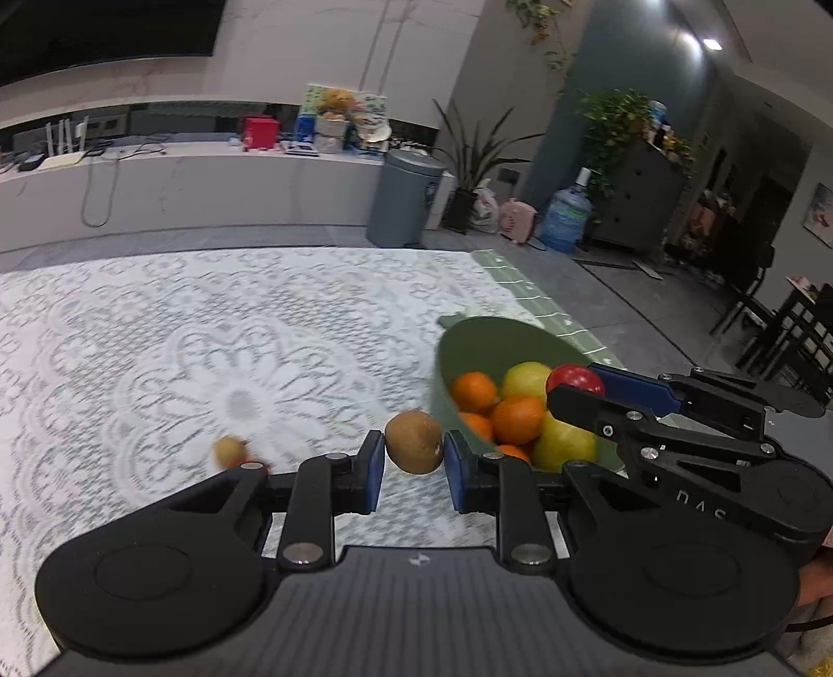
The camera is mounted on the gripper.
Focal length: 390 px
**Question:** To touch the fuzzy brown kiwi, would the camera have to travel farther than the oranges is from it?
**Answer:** no

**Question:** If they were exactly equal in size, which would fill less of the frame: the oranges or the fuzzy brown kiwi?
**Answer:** the oranges

